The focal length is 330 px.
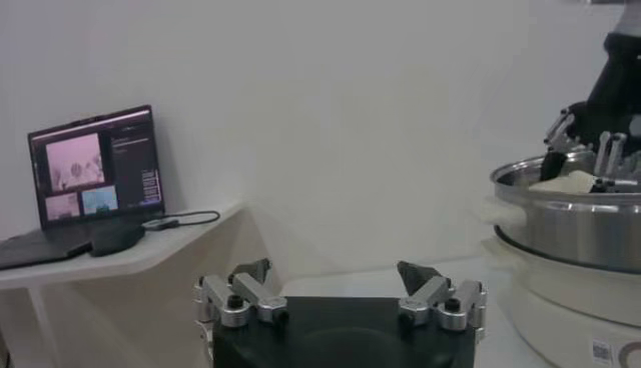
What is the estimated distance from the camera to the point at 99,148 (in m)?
0.78

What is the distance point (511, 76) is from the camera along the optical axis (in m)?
0.64

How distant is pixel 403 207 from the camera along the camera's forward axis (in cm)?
71.1

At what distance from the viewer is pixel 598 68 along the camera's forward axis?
61.3cm

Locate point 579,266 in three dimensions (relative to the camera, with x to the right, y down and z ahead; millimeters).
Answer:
(256, 81, 324)

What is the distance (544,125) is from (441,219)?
27.1 cm

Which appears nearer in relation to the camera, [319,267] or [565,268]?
[565,268]

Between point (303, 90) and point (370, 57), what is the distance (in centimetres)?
15.3

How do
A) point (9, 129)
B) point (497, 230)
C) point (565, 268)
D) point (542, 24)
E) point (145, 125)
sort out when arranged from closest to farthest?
point (565, 268) < point (497, 230) < point (542, 24) < point (145, 125) < point (9, 129)

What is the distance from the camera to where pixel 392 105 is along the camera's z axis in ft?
2.24

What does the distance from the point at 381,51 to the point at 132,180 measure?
2.073ft

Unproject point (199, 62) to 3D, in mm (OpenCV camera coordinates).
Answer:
(-275, -276, 737)

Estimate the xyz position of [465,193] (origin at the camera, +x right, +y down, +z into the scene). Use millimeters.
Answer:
(298, 17, 685)

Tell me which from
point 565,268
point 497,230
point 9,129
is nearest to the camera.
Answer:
point 565,268

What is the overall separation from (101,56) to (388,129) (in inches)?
27.33

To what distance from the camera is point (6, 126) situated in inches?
33.37

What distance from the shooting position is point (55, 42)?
79.0 centimetres

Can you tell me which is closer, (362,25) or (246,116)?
(362,25)

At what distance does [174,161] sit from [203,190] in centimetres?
9.9

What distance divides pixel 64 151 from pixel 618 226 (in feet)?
3.41

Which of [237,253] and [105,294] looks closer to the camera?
[237,253]

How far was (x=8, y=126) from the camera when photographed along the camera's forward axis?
847 mm

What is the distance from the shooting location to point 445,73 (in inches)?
25.85
